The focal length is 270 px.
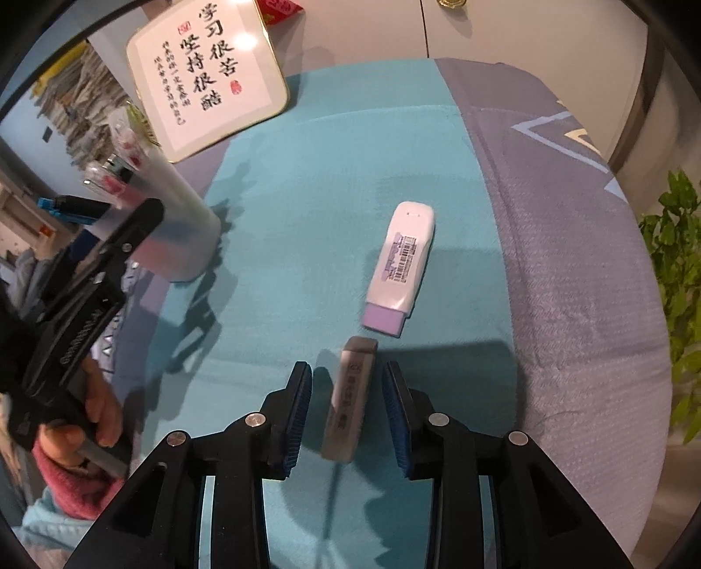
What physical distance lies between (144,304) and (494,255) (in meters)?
0.280

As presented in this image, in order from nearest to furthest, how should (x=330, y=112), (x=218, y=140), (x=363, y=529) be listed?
(x=363, y=529) < (x=330, y=112) < (x=218, y=140)

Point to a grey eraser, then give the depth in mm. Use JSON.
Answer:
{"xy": [350, 396], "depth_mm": 121}

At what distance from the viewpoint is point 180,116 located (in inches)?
9.35

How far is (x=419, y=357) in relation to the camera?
131mm

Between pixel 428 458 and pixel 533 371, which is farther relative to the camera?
pixel 533 371

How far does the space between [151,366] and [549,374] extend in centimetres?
26.9

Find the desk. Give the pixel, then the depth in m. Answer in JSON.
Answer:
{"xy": [307, 197], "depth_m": 0.192}

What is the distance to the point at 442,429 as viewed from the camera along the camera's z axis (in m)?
0.071

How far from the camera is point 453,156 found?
7.08 inches

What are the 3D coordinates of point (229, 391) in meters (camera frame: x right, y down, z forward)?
(-0.073, 0.057, 0.146)

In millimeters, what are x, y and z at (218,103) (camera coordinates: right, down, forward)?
(-159, -239, 237)

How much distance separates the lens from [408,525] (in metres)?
0.097

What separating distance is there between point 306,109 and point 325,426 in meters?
0.310

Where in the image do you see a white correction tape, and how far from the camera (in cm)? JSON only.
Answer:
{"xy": [400, 263], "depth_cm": 13.7}

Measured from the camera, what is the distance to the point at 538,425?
101mm

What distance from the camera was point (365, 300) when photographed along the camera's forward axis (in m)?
0.150

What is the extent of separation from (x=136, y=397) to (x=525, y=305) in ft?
0.930

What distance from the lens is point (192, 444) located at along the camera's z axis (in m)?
0.063
